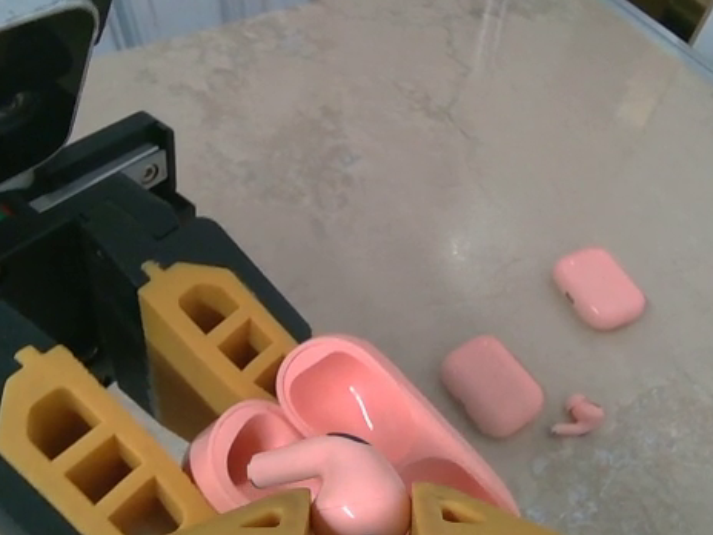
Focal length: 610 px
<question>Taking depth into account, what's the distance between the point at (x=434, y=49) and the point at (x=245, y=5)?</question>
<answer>22.4cm</answer>
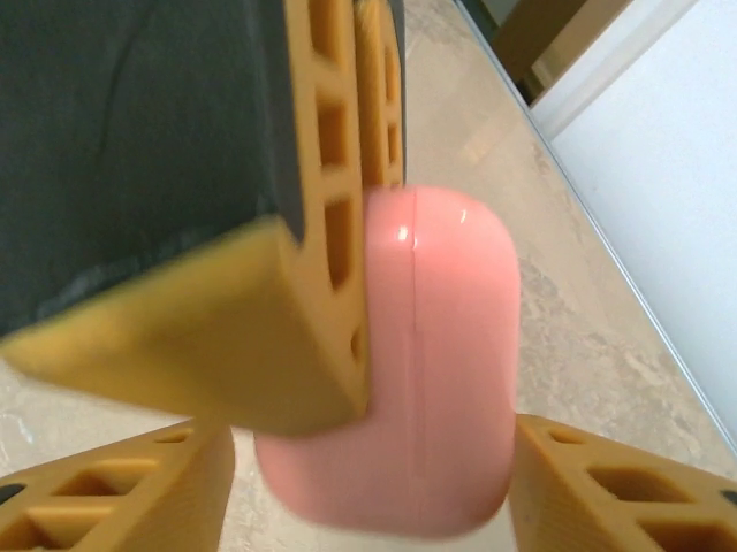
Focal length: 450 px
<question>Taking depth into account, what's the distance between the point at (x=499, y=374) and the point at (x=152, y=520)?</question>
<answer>5.5cm</answer>
